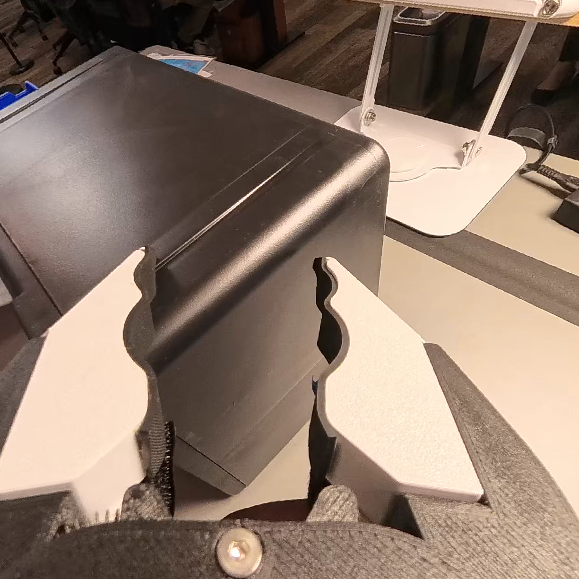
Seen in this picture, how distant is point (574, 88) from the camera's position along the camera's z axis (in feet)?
6.199

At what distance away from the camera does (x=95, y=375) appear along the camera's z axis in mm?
76

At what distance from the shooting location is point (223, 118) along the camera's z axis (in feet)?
0.666

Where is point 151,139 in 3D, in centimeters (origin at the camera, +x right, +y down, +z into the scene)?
(-7.8, -8.3, 20.2)

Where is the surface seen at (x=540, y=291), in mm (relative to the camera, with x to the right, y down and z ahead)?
(211, 1, 362)

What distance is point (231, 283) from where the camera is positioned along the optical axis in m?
0.145

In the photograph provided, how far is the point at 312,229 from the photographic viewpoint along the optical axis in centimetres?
16.2

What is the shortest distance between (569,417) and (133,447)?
1.092 feet

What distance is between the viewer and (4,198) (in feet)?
0.624

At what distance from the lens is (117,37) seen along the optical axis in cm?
216.1

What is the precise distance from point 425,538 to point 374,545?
0.034 ft

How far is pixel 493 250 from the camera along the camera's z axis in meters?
0.393

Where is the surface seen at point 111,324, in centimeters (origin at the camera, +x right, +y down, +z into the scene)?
(-4.5, 0.9, 9.0)

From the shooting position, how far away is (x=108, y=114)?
224mm
